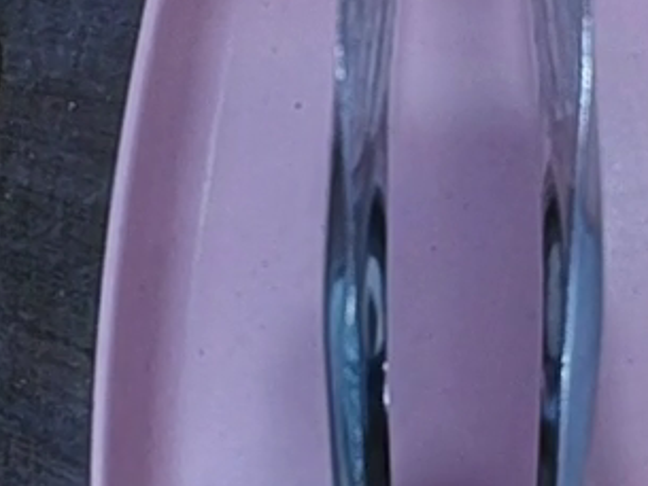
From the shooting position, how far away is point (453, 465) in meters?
0.10

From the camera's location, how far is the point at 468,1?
3.91 inches

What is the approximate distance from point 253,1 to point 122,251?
0.04 metres

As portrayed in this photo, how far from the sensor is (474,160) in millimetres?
100

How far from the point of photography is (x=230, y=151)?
109mm

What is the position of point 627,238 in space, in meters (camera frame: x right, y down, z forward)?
(0.042, 0.000, 0.094)

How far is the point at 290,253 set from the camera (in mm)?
107

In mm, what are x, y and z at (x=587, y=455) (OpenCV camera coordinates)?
(37, 31, 96)

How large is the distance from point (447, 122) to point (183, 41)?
42mm

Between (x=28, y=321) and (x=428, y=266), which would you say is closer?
(x=428, y=266)

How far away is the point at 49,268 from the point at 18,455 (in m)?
0.04

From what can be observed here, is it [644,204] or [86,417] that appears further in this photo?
[86,417]

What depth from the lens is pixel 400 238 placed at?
103 mm

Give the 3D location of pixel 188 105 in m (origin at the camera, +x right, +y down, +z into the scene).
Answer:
(-0.021, -0.021, 0.109)

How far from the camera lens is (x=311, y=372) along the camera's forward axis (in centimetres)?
10.7

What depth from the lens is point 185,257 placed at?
11.1 cm

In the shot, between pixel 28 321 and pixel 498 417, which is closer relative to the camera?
pixel 498 417

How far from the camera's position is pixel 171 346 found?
0.367 feet

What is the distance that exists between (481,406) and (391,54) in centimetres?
5.3

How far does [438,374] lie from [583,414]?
2.2 centimetres

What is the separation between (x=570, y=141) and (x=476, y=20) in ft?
0.07
